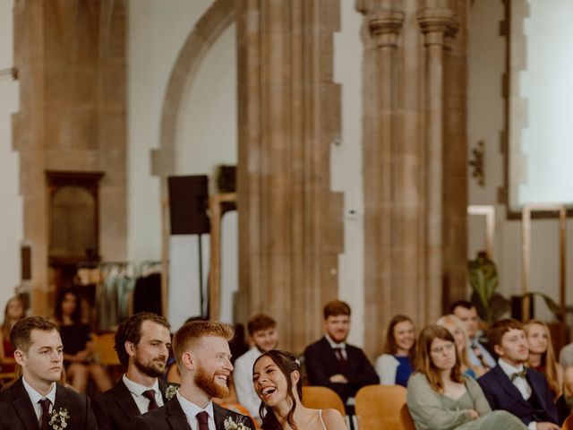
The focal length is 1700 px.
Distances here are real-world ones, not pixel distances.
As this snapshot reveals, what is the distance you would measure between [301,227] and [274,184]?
39 centimetres

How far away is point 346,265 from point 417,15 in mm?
1991

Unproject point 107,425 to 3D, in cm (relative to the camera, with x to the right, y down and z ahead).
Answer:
(-65, 77, 618)

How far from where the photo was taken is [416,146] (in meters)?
13.0

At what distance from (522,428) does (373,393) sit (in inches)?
64.9

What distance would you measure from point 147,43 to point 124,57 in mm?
575

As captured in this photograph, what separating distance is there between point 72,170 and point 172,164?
1.67 metres

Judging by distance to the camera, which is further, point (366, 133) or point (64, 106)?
point (64, 106)

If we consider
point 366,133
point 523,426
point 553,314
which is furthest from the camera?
point 553,314

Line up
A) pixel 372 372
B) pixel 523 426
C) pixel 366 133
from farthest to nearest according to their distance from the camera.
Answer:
pixel 366 133, pixel 372 372, pixel 523 426

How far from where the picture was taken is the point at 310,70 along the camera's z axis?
13103mm

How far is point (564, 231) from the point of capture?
16885 mm

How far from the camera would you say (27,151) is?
2041 centimetres

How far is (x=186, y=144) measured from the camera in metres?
22.4

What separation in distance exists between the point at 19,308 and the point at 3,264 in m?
6.68

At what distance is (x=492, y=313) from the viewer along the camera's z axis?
1558 cm

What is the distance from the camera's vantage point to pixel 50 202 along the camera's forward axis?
66.8ft

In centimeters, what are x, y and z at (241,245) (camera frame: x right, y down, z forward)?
(-36, 24, 1345)

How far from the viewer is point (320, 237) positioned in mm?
13018

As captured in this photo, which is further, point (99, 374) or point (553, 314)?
point (553, 314)

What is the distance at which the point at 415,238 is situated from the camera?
12944 millimetres

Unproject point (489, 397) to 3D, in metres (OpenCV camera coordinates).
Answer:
(1.05, 0.94, 8.79)
